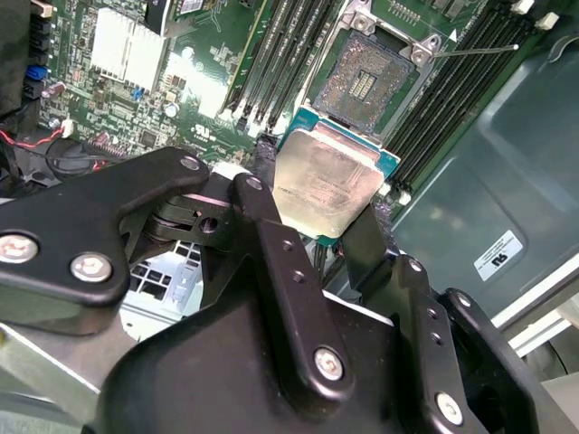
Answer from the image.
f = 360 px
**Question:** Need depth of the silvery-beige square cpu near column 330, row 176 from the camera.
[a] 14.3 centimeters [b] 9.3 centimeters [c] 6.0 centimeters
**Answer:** a

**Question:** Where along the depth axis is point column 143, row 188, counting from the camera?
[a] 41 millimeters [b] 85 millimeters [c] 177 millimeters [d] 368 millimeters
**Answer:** b

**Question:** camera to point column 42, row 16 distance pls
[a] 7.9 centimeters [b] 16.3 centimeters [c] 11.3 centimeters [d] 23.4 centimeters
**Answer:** d

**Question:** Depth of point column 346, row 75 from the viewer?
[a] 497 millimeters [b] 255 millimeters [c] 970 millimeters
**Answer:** b

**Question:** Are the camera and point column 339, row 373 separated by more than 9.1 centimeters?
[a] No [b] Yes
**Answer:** a

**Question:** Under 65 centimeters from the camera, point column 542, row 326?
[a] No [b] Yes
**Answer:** b

